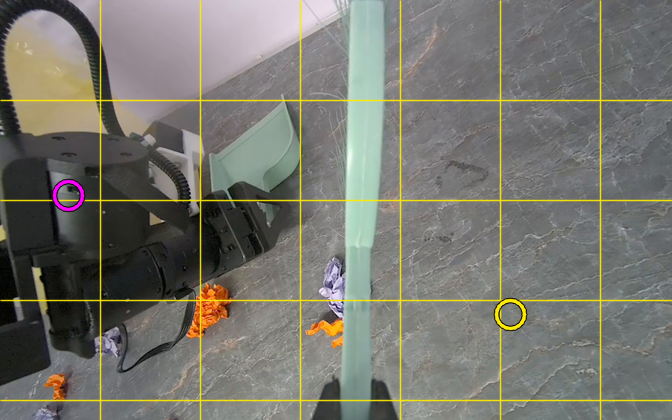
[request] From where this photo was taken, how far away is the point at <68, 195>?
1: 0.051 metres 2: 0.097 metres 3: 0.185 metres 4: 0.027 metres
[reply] 3
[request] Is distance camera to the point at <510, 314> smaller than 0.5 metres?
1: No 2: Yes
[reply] 2
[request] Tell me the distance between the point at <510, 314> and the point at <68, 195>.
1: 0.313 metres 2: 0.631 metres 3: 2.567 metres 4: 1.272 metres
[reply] 1
